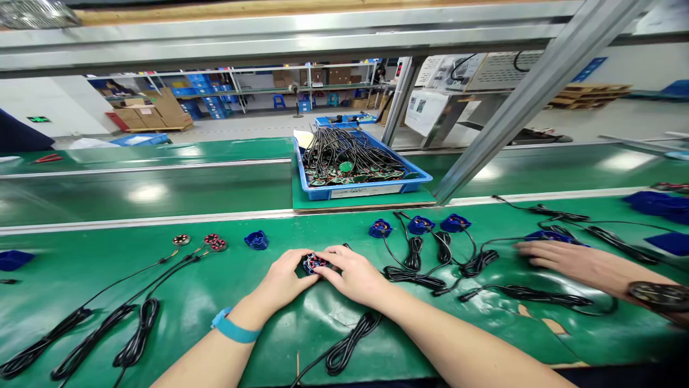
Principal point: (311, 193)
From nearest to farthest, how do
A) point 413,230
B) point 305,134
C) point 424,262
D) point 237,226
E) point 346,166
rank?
point 424,262, point 413,230, point 237,226, point 346,166, point 305,134

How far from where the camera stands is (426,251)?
0.405m

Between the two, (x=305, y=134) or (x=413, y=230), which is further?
(x=305, y=134)

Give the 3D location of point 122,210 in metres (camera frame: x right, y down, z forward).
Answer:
(-1.459, 0.171, 1.306)

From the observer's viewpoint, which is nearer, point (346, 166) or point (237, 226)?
point (237, 226)

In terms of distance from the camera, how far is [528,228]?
1.501 ft

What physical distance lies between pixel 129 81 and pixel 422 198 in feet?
33.228

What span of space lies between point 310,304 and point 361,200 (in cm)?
35.7

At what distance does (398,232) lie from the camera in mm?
468

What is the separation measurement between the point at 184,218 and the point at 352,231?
20.98 inches

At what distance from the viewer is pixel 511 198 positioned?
0.565 m

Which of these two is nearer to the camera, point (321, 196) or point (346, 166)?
point (321, 196)

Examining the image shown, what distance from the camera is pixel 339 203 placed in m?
0.515

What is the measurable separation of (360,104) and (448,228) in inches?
213.61

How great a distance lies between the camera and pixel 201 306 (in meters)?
0.337

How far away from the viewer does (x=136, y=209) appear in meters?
1.247

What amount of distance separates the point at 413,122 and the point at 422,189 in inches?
26.00

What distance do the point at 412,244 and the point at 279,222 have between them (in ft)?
1.188

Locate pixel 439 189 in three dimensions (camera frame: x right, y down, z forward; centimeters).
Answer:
(38.4, -1.8, 50.2)

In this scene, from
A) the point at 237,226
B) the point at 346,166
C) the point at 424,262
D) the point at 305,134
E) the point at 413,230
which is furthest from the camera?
the point at 305,134

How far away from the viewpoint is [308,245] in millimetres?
439

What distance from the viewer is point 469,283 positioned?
352 millimetres

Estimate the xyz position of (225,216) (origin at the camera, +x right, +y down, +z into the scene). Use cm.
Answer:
(-27.8, 9.6, 54.8)
